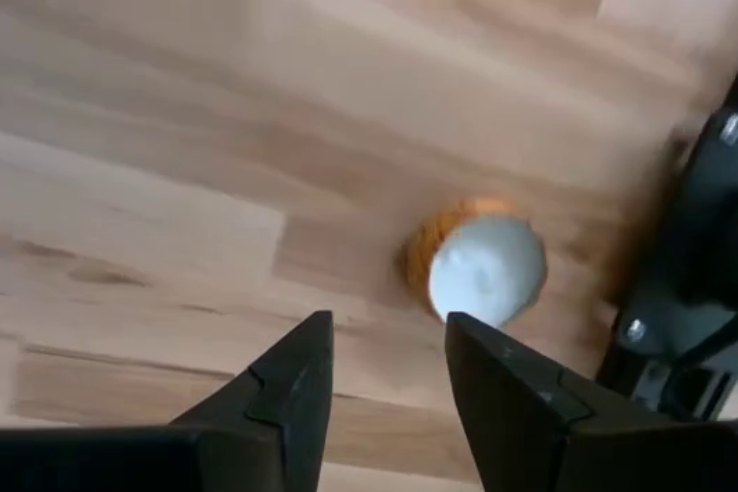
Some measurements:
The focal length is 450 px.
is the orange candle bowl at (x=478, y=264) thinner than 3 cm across No.
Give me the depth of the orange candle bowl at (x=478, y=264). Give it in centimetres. Approximately 20.8 cm.
